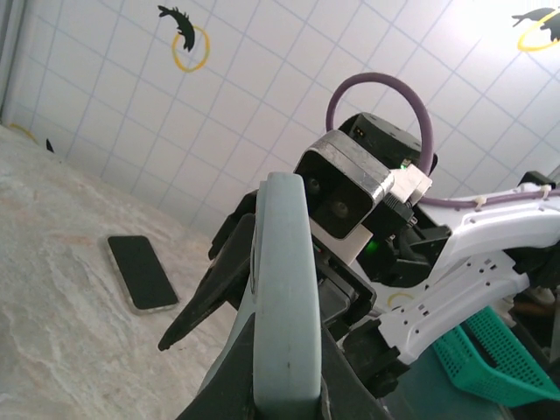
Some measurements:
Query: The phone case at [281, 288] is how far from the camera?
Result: 0.073 m.
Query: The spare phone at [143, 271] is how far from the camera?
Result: 0.523 m.
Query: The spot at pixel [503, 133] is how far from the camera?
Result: 0.676 m.
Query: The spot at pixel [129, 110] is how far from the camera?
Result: 0.677 m.
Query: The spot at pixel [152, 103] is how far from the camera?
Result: 0.671 m.
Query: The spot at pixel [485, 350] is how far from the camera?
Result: 0.883 m.
